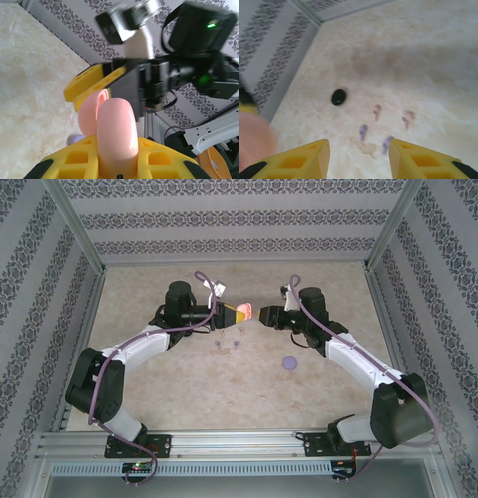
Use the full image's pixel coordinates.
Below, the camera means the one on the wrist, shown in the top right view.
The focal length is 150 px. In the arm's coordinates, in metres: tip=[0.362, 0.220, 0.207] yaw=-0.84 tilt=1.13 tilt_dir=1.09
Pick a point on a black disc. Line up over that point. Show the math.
Black disc: at (338, 96)
Going straight down, the gripper lands at: (434, 166)
Gap right in the picture ≈ -0.193 m
Gap up in the picture ≈ 0.181 m
Picture right, in the arm's axes = (cos(yaw), sin(yaw)) = (cos(-0.84), sin(-0.84)) = (0.667, -0.745)
Picture up, in the arm's axes = (-sin(yaw), cos(yaw)) = (0.745, 0.667)
Move = gap right × picture right + gap up × picture up = -0.193 × (0.667, -0.745) + 0.181 × (0.745, 0.667) = (0.006, 0.265) m
Goal = tip + move = (0.362, 0.220) + (0.006, 0.265) = (0.368, 0.485) m
Length of the move = √(0.006² + 0.265²) = 0.265 m
Lined up to begin with (within 0.02 m)? 0.265 ≥ 0.02, so no
